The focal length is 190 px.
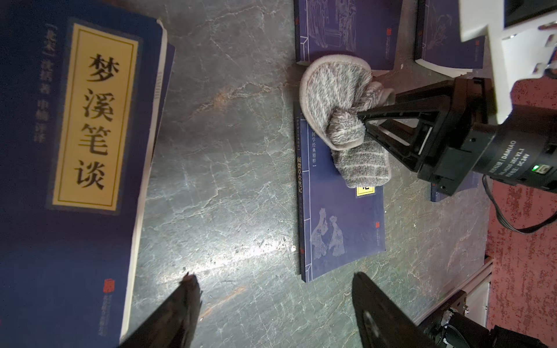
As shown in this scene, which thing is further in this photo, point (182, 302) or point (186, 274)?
point (186, 274)

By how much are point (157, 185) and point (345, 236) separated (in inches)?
8.45

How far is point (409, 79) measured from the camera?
0.297 m

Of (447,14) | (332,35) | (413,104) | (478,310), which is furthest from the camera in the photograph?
(478,310)

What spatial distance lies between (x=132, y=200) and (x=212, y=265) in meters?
0.093

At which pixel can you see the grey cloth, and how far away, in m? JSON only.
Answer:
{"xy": [334, 87], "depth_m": 0.204}

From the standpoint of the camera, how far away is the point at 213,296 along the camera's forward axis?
0.591ft

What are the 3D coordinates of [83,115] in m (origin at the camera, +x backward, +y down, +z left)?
(-0.107, -0.029, 0.106)

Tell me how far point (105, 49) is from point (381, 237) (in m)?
0.339

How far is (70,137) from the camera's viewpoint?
10.6 centimetres

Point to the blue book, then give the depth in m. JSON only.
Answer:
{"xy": [340, 235], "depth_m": 0.244}

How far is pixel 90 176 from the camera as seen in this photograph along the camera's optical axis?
0.109 meters

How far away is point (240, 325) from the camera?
0.197 meters

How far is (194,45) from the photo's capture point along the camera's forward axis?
0.154 meters

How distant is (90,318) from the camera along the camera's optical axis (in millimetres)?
112

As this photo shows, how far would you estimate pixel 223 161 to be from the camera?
17.4cm

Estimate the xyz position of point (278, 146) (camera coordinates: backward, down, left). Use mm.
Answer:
(-199, -25, -2)

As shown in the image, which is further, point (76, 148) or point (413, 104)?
point (413, 104)

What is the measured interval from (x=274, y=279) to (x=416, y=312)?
1.155 ft
